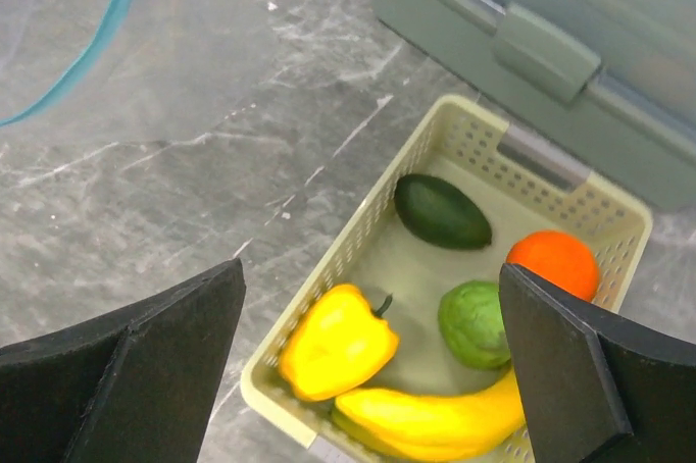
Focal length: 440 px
Q1. If this photo were mirrored by mistake, on which side of the pepper at pixel [343, 343] would the orange ball appear, left or right?
A1. Left

Q2. Is the orange ball closer to the image's right edge than to its left edge?
A2. Yes

Q3. Sliding a ruler held flat across the picture from its bottom edge upward, which of the orange ball or the pepper at pixel [343, 343] does the ruler reach first?
A3. The pepper

Q4. A curtain is raised over the photo from its bottom edge. Which of the orange ball or the pepper at pixel [343, 343] gets covered first?
A4. The pepper

